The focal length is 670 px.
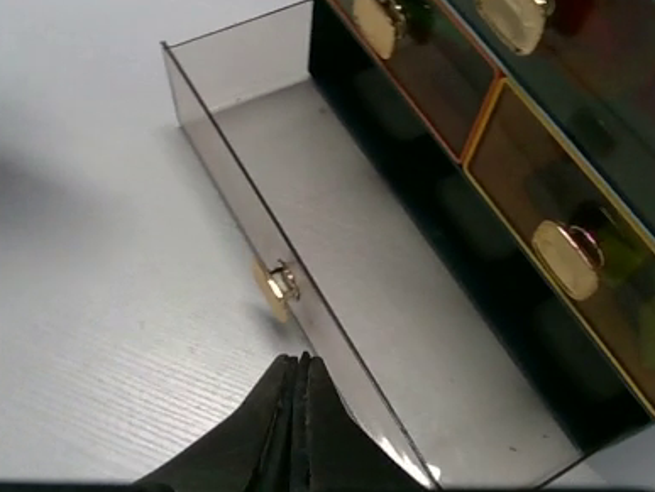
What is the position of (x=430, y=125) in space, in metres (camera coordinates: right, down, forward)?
(0.058, -0.067, 0.379)

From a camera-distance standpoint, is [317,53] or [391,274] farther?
[317,53]

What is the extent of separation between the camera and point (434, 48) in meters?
0.35

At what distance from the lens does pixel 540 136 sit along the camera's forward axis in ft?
0.99

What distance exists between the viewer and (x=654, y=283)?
10.79 inches

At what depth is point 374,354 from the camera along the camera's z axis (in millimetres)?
399

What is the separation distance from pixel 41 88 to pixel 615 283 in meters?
0.40

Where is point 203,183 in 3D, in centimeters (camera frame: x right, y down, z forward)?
(-8.3, -4.2, 45.2)

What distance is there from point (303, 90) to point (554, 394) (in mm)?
276

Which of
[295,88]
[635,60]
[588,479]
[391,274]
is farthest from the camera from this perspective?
[295,88]

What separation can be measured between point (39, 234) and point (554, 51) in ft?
1.05

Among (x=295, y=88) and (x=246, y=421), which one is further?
(x=295, y=88)

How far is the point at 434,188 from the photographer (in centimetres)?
44.2

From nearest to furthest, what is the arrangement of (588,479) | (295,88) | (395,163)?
1. (588,479)
2. (395,163)
3. (295,88)

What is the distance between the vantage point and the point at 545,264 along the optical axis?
12.29 inches

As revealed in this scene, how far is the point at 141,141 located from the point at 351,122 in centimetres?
14.7

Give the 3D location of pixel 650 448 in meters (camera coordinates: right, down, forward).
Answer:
(0.192, 0.120, 0.382)

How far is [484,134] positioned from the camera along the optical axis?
33.7 cm

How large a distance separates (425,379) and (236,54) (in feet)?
0.80

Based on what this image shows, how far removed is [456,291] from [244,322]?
0.14 metres

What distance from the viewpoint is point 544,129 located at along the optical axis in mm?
298

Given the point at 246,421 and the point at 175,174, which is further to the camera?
the point at 175,174

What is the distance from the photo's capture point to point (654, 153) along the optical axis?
0.25m
